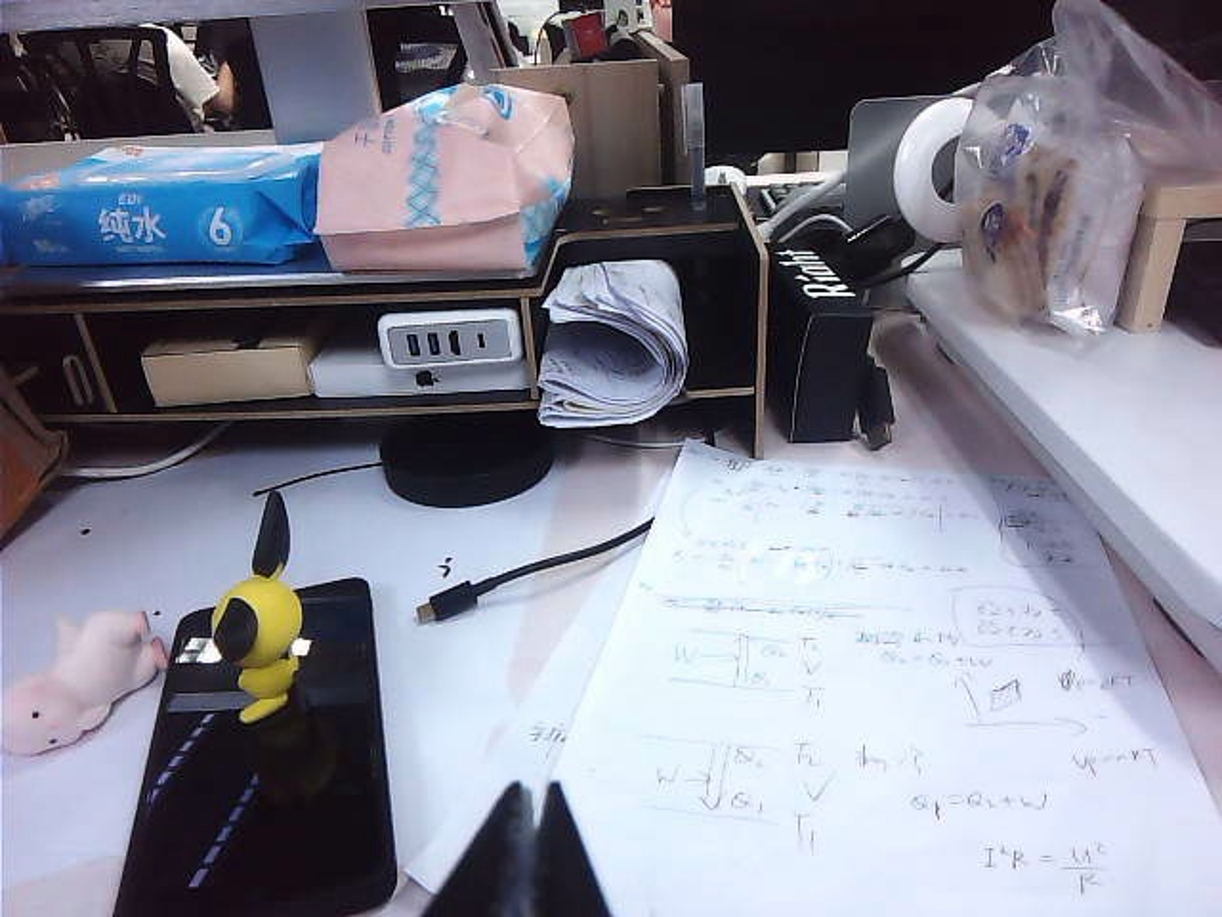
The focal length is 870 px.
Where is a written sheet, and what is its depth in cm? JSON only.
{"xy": [900, 707], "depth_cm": 32.2}
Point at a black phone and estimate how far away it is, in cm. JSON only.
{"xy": [268, 784], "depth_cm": 29.3}
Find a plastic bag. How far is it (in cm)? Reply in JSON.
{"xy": [1070, 151], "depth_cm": 45.5}
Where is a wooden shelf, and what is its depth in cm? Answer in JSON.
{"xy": [382, 287], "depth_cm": 46.2}
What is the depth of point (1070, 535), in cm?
41.8
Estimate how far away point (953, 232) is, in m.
0.561
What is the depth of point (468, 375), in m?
0.494
